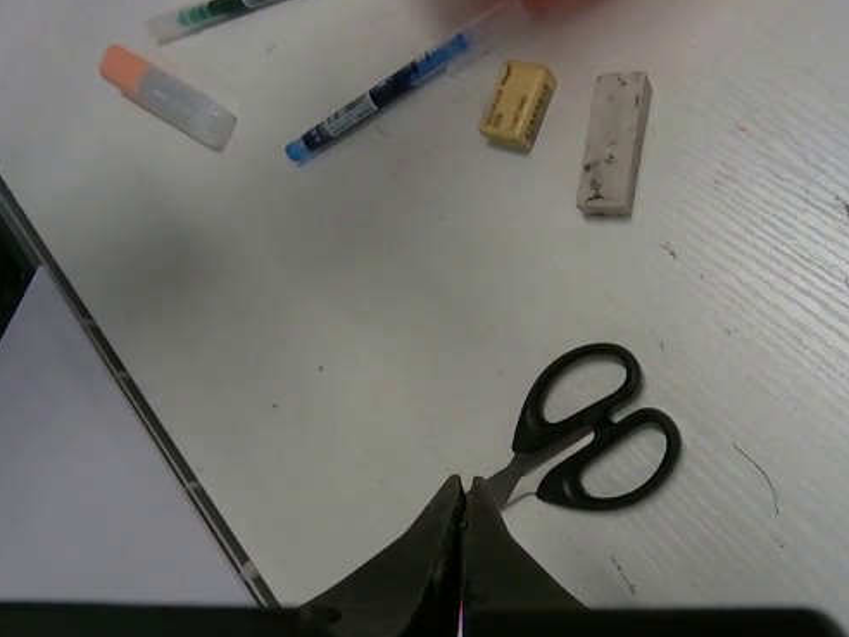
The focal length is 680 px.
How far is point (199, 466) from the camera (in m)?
0.375
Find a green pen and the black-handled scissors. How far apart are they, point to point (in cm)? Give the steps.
Green pen: pixel (188, 19), depth ≈ 40.0 cm
Black-handled scissors: pixel (540, 441), depth ≈ 27.2 cm
Difference in the image plane ≈ 31.9 cm
Depth difference = 40.0 − 27.2 = 12.8 cm
Straight-line distance = √(difference in the image plane² + depth difference²) = √(31.9² + 12.8²) = 34.4 cm
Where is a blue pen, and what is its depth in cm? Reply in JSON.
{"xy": [415, 75], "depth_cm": 31.7}
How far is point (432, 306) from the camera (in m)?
0.310
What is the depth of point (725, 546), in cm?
24.3
